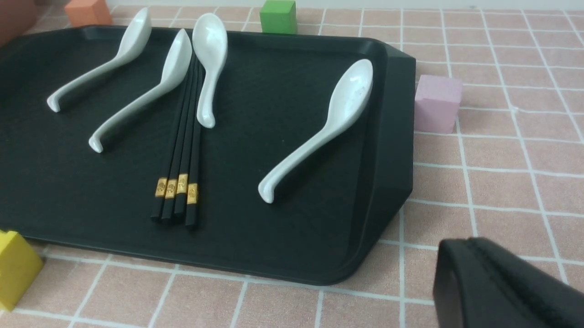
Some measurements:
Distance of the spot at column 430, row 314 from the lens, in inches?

Around 10.6 inches.

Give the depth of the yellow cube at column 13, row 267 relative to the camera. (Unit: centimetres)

The depth is 28.8 centimetres.

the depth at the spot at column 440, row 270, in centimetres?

11.5 centimetres or so.

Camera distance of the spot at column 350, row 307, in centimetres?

27.5 centimetres from the camera.

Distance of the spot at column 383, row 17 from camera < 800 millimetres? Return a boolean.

true

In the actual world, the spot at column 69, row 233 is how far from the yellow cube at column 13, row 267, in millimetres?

47 millimetres or so.

